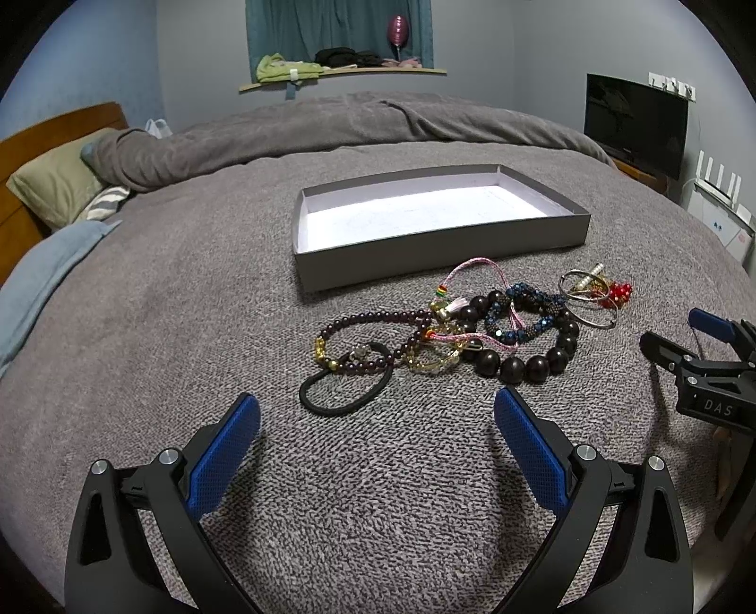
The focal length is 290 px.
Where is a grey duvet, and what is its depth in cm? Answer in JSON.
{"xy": [402, 504], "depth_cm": 9.7}
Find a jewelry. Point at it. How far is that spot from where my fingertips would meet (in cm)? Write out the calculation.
Where the fingertips would meet: pixel (377, 388), depth ≈ 13.1 cm
Jewelry: pixel (421, 318), depth ≈ 18.5 cm
Ahead = object depth - fingertip depth = 18.5 - 13.1 = 5.4 cm
Right of the fingertips ≈ 2.8 cm
Down from the fingertips ≈ -3.1 cm
Total distance = sqrt(ahead^2 + right^2 + down^2) = sqrt(5.4^2 + 2.8^2 + (-3.1)^2) = 6.8 cm
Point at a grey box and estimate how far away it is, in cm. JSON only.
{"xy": [326, 267], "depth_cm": 21.1}
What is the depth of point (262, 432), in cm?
12.4
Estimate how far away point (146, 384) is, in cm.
15.3
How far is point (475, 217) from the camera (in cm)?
30.8
